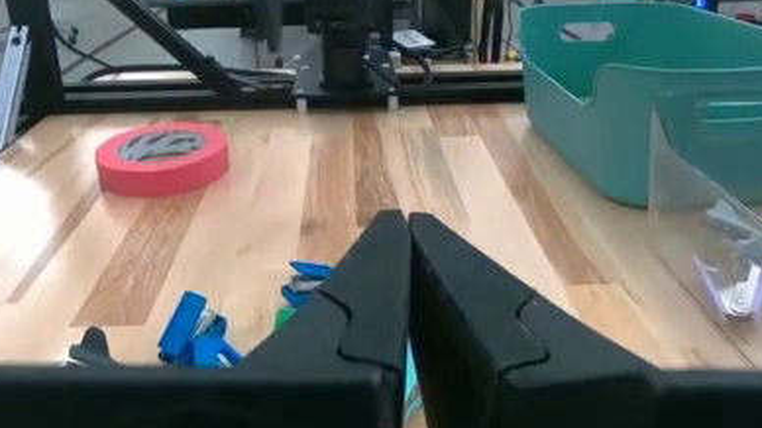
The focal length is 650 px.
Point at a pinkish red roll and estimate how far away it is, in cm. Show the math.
Pixel: (163, 158)
Endpoints: (97, 167), (225, 152)
Span in the image = sqrt((225 - 97)^2 + (167 - 152)^2) = 129 px
Physical span ≈ 11.1 cm
Distance from the camera = focal length * physical span / span in the image = 650 * 11.1 / 129 = 55.9 cm
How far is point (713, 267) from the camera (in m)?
0.419
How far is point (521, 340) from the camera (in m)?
0.063
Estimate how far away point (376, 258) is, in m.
0.086
